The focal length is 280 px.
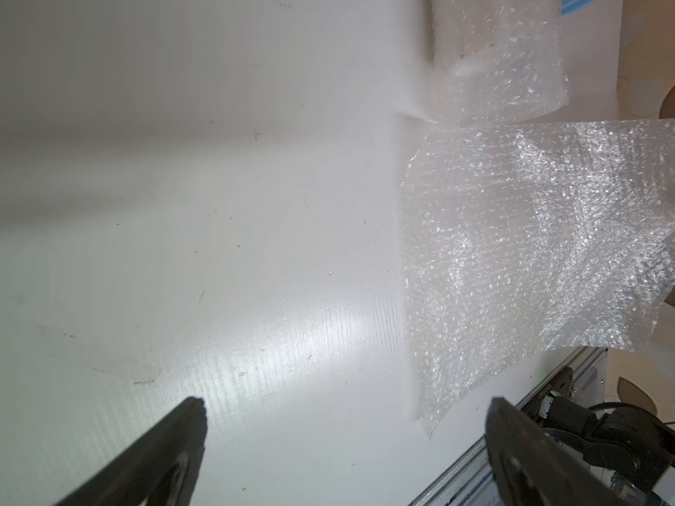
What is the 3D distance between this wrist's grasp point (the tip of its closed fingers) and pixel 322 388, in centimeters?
16.3

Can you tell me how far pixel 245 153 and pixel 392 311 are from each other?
184 millimetres

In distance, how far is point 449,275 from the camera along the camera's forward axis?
0.31 metres

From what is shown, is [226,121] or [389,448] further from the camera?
[389,448]

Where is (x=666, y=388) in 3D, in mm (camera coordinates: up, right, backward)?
(-263, 683, -563)

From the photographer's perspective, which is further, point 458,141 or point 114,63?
point 458,141

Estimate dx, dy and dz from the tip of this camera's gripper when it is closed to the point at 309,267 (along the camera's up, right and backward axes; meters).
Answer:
(0.039, -0.025, -0.131)

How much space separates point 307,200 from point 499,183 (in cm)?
24.3

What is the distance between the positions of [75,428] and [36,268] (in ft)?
0.29

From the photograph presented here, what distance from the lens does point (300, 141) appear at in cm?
21.0

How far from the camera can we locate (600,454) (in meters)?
0.38

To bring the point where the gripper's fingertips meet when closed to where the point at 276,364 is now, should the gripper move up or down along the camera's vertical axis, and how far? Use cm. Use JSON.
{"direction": "down", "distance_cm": 3.2}

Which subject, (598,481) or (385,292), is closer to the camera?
(598,481)

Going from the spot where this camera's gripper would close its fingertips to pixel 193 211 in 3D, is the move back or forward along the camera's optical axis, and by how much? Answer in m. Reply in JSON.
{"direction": "forward", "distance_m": 0.087}

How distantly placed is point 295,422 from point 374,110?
255 mm

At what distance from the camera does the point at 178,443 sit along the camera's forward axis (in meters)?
0.08

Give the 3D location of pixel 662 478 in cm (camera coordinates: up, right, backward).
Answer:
(-26.0, 40.1, -33.5)

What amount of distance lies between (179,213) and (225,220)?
2.7cm

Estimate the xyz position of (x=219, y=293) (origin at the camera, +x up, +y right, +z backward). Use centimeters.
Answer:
(-2.6, -8.0, -19.6)

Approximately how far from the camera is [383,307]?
269 mm

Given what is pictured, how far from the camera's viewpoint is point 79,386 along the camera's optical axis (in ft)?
0.54

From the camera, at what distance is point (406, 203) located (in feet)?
0.88

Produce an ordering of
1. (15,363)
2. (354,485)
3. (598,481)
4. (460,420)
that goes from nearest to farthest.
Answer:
1. (598,481)
2. (15,363)
3. (354,485)
4. (460,420)

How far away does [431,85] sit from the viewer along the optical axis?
0.874ft

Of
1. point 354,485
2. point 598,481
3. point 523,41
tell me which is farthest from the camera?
point 354,485

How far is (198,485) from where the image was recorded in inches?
8.05

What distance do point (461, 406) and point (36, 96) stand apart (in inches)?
17.78
